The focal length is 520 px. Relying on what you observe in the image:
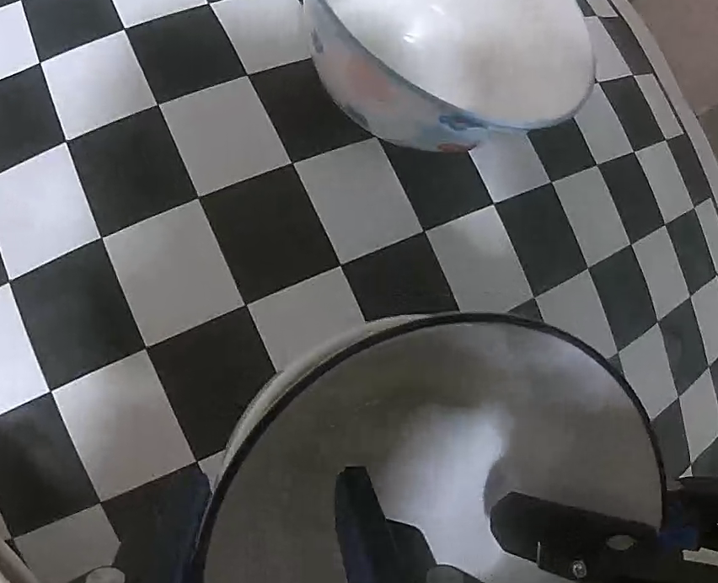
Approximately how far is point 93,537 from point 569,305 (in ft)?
0.694

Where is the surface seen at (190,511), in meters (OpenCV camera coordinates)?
(-0.034, 0.046, 0.097)

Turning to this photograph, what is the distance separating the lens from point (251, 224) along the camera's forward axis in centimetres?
17.6

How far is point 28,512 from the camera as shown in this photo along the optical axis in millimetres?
133

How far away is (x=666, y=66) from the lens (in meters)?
0.275

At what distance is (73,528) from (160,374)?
0.205ft

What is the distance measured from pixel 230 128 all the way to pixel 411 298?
0.300 ft

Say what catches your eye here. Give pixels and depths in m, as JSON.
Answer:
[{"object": "checkered counter", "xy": [13, 152], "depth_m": 0.148}]

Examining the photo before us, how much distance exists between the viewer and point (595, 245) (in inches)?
8.97

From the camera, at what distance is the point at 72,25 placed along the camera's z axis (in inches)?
6.35

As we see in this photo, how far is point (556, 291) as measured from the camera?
21.6cm

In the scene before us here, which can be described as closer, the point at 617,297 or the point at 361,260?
the point at 361,260

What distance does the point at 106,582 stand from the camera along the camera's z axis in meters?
0.068

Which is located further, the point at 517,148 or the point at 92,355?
the point at 517,148

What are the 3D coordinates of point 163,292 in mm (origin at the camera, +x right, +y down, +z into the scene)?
(-64, 0, 161)

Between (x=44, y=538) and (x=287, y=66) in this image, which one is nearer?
(x=44, y=538)

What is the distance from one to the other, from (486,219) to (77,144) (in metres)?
0.160

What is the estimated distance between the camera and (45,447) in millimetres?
139
